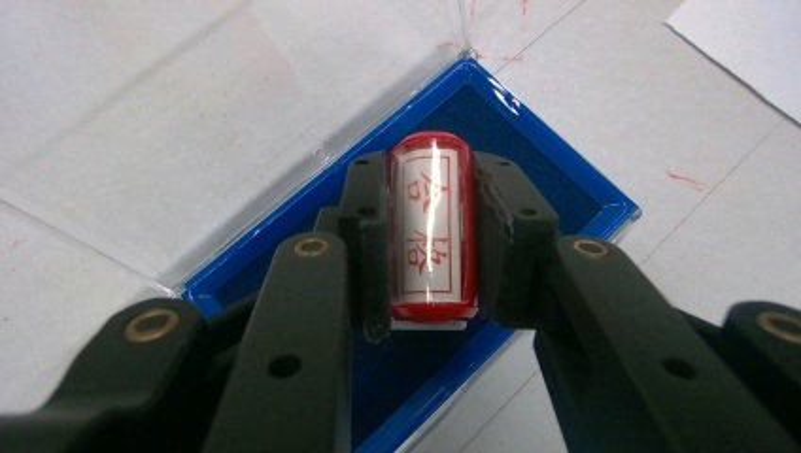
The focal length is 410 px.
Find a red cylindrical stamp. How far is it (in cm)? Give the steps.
Location: (429, 231)
Edge pixels: (430, 131), (433, 325)
Size in pixels = sqrt((433 - 430)**2 + (325 - 131)**2) = 194 px
Actual size ~ 5.0 cm
Distance = focal length * actual size / size in pixels = 410 * 5.0 / 194 = 10.6 cm
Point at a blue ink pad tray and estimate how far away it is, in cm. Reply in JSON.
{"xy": [575, 189], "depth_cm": 14.0}
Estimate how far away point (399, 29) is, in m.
0.176
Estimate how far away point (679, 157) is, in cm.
15.8
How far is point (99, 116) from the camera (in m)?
0.168
